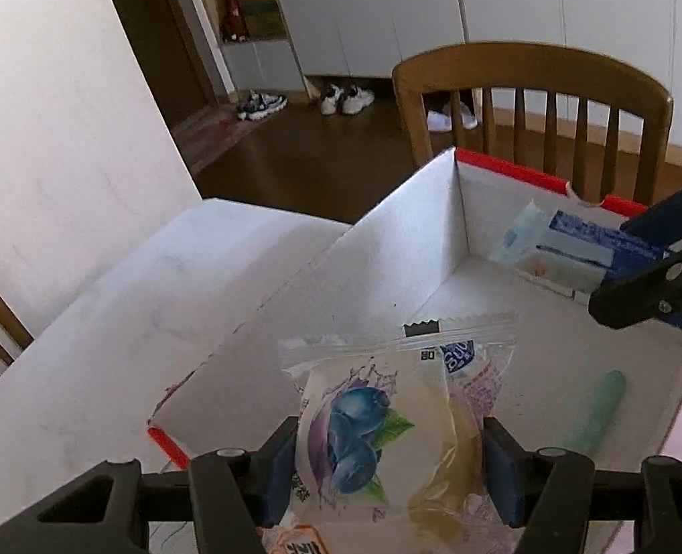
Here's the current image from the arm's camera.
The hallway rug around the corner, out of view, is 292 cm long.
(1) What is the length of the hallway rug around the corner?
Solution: The hallway rug is 292 cm long.
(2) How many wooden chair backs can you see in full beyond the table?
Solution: Just one.
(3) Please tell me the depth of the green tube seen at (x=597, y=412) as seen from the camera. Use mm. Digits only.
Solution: 231
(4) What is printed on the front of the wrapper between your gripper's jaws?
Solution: It has a picture of blueberries with green leaves.
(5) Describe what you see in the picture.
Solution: Black gripper jaws hold a clear-wrapped snack over an open white box on a table, with a wooden chair and some shoes on the floor behind.
